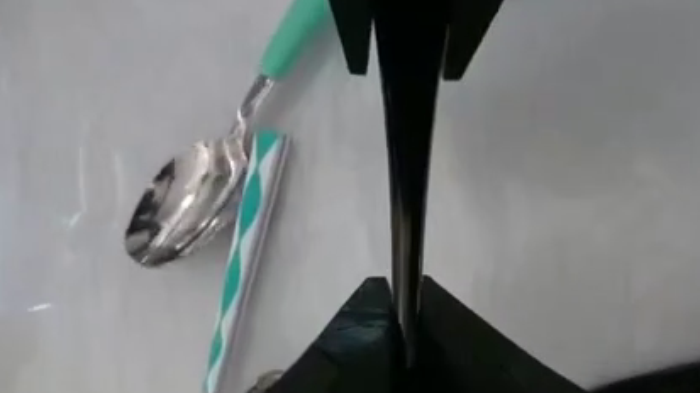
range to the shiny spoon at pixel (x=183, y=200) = 19.2 cm
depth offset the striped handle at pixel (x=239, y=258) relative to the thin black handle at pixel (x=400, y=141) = 9.4 cm
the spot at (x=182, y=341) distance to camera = 20.5 cm
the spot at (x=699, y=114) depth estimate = 15.8 cm
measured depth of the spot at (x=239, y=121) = 20.2 cm
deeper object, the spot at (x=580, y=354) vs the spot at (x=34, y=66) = the spot at (x=34, y=66)
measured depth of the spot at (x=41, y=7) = 25.2 cm
